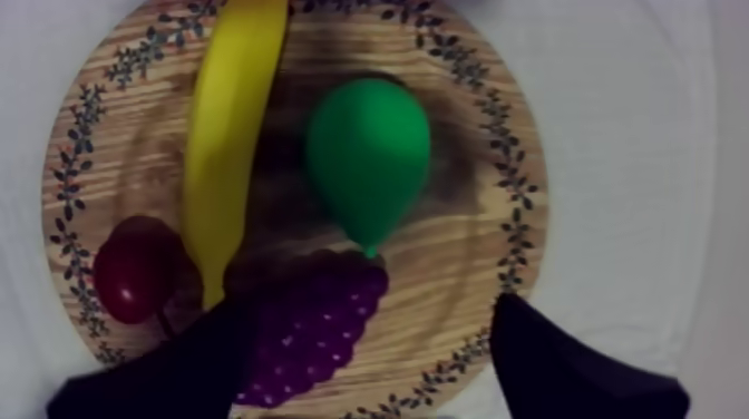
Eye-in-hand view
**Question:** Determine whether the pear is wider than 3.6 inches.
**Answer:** No.

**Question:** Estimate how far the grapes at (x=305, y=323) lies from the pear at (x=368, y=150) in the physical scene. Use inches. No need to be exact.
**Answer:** Close to 4 inches.

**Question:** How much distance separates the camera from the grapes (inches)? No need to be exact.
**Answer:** Roughly 8 inches.

